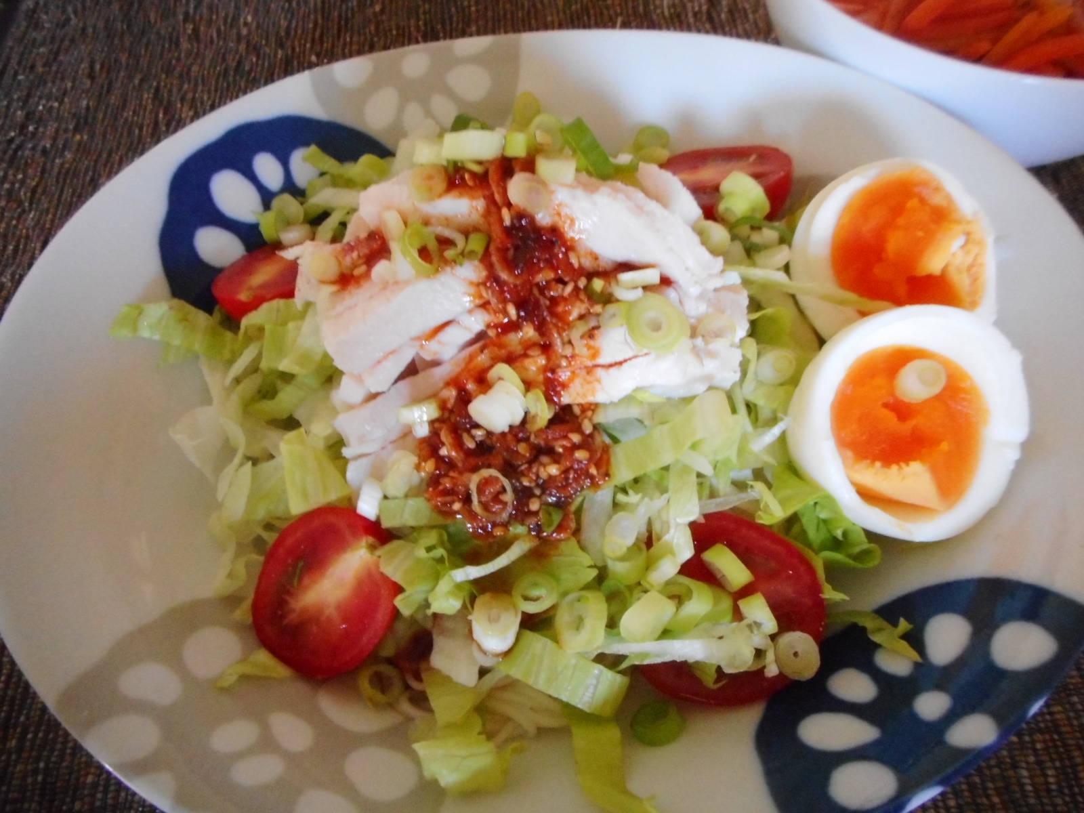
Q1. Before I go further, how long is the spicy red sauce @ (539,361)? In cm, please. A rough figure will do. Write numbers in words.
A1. seven centimetres

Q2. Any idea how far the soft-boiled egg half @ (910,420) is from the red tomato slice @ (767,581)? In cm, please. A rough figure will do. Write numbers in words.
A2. four centimetres

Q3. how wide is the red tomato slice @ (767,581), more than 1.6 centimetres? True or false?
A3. true

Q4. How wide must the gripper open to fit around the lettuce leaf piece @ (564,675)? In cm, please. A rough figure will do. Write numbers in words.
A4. one centimetre

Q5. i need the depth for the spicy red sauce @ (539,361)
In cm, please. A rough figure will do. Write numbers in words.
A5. nineteen centimetres

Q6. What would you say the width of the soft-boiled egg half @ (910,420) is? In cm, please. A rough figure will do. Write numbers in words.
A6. four centimetres

